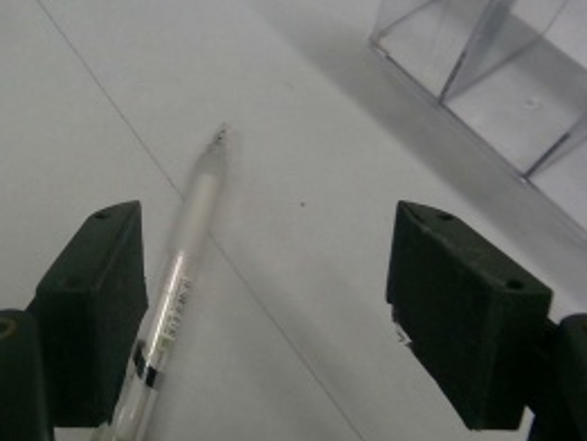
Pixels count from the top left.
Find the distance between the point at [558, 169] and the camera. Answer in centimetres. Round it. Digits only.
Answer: 19
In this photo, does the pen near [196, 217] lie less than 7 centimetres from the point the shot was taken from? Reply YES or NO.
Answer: NO
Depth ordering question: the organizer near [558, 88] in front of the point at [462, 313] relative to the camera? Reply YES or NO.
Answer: NO
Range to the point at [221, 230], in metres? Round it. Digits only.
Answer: 0.17
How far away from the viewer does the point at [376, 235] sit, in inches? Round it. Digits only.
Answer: 7
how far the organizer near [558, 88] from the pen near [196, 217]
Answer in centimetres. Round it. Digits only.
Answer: 15
